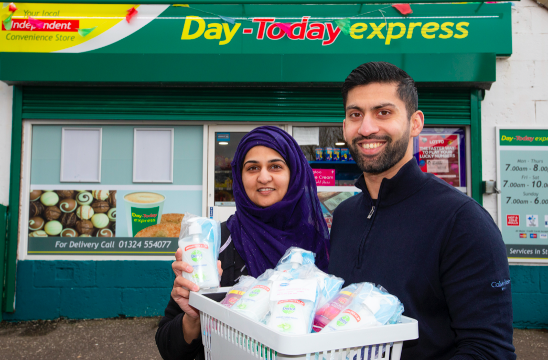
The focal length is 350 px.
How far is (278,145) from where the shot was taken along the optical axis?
1.91 metres

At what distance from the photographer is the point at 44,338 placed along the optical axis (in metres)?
4.08

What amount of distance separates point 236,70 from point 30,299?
4061 millimetres

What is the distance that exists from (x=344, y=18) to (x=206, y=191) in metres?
3.08

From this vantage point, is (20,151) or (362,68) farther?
(20,151)

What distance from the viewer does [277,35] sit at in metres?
4.86

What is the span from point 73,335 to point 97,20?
4.14 meters

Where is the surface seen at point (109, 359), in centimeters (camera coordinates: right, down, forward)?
(-172, 188, 364)

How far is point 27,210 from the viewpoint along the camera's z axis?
4.76 m

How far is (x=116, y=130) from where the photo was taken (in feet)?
16.1

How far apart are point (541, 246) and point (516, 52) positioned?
8.70 feet

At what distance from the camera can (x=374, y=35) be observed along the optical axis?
189 inches

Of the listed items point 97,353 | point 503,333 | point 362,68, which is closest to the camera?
point 503,333

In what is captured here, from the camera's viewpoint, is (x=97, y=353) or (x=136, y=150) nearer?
(x=97, y=353)

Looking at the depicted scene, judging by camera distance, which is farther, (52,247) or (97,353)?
(52,247)

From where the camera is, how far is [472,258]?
116 cm

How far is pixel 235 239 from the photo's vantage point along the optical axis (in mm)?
1823

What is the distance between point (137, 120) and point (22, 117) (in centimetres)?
153

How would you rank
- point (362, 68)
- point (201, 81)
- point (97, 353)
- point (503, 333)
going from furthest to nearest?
point (201, 81) > point (97, 353) > point (362, 68) > point (503, 333)

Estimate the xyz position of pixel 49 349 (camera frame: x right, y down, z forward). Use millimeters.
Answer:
(-2482, 1870, 3830)

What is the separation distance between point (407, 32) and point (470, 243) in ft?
14.5

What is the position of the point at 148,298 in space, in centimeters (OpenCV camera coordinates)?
(-166, 157, 459)

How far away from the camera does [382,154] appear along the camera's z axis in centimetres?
143
